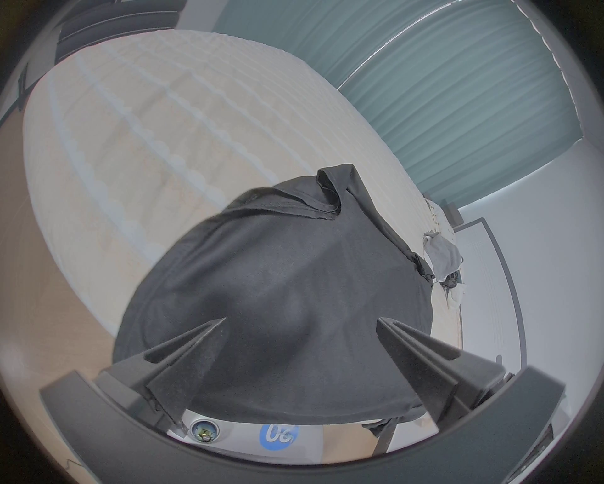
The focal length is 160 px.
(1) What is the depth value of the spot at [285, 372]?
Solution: 122mm
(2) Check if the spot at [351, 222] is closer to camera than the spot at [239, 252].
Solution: nope
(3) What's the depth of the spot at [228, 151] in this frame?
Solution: 171mm
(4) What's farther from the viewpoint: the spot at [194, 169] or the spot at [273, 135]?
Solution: the spot at [273, 135]
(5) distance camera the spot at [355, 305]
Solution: 203mm
